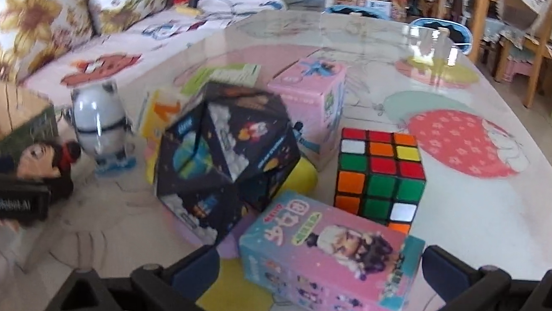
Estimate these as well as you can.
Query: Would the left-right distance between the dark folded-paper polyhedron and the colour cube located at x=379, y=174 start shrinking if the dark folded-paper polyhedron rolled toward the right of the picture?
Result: yes
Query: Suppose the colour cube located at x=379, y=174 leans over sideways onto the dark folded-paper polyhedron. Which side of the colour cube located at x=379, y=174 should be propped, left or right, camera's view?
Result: left
